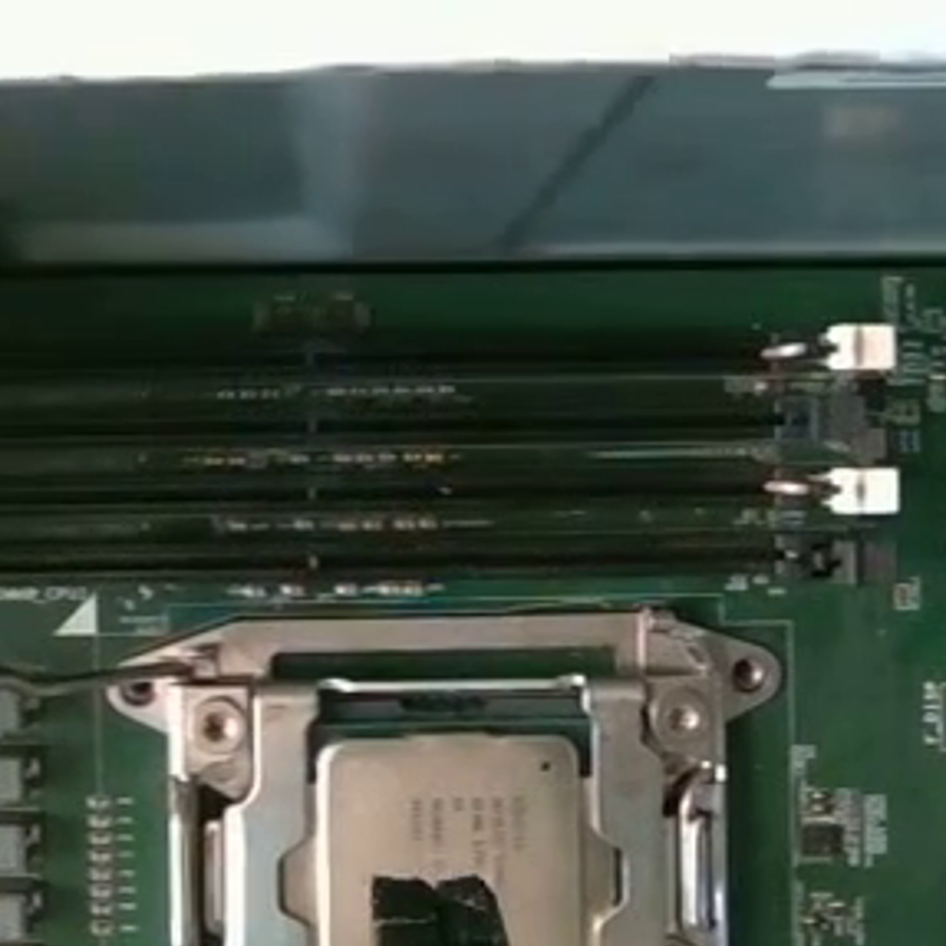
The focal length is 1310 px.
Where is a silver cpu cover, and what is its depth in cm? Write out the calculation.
Position in the image: (327, 772)
Endpoints: (171, 837), (722, 842)
Span in pixels = √((722 - 171)² + (842 - 837)²) = 551 px
True span ≈ 8.2 cm
Depth = focal length × true span / span in pixels = 1310 × 8.2 / 551 = 19.5 cm
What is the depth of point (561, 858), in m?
0.193
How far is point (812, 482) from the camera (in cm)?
19.1
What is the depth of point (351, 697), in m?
0.196
